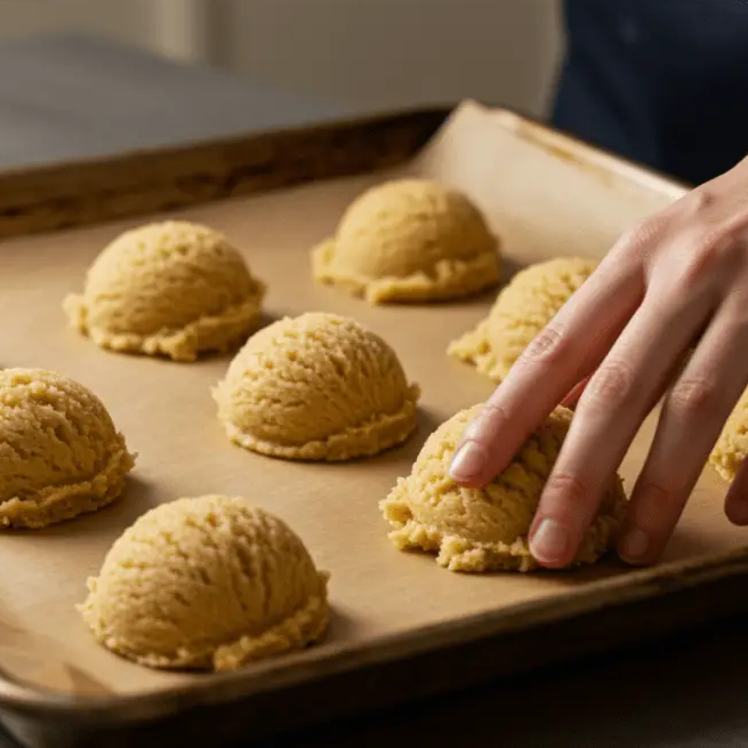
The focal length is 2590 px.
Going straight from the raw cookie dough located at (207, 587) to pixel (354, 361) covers 16.6 cm.
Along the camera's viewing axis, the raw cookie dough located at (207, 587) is 63.1 cm out.
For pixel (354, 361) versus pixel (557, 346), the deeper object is pixel (354, 361).
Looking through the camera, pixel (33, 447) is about 73.0 cm away.
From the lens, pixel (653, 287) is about 64.8 cm away.
